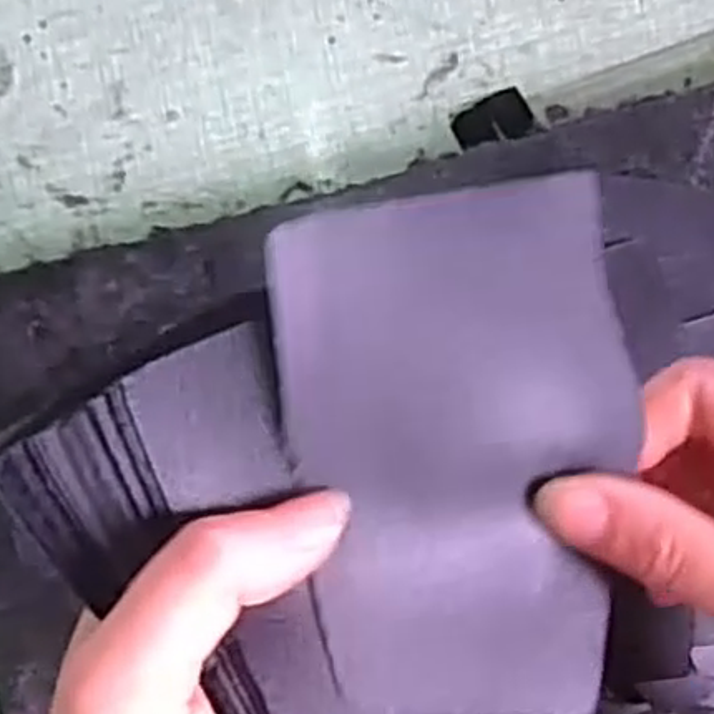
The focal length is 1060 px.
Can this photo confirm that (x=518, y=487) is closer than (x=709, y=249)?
Yes

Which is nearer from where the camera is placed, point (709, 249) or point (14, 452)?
point (14, 452)

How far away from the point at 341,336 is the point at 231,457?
33 mm

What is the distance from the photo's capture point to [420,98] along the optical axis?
15.61 inches

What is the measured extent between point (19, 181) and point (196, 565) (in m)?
0.258

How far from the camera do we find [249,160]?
15.87 inches

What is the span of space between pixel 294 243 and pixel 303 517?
53mm

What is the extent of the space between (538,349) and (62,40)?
0.272m

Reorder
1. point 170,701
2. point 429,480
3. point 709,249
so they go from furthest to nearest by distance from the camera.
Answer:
point 709,249 > point 429,480 > point 170,701

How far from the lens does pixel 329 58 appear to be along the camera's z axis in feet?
1.325

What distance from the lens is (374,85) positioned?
400 millimetres

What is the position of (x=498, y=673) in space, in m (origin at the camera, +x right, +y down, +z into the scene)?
(0.032, 0.071, 0.229)

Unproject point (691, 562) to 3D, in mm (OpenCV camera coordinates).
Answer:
(72, 44, 218)

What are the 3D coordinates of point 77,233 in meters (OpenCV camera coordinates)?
(-0.101, -0.044, 0.408)

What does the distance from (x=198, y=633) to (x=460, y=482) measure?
65 mm

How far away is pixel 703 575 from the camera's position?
217mm

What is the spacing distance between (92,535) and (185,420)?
0.094 ft

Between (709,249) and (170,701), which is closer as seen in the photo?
(170,701)

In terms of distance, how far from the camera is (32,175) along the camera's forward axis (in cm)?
41.6

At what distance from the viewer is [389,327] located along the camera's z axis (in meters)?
0.217

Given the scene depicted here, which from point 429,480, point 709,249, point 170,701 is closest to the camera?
point 170,701

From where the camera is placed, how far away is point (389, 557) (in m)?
0.225

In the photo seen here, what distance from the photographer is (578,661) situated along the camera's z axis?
0.232 meters
